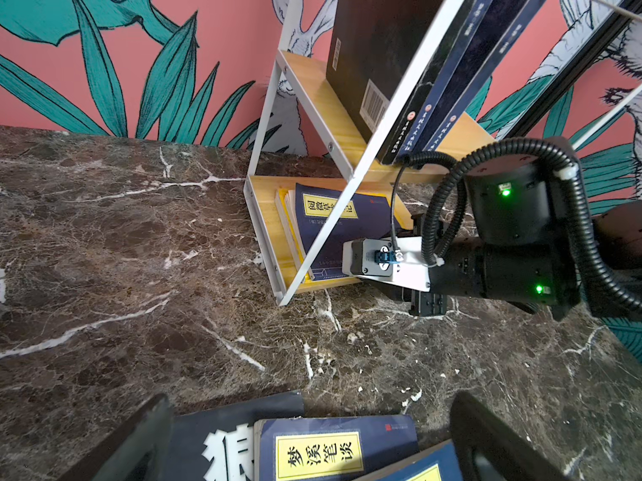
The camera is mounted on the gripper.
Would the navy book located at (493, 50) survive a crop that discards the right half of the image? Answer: No.
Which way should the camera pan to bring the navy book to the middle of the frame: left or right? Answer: Right.
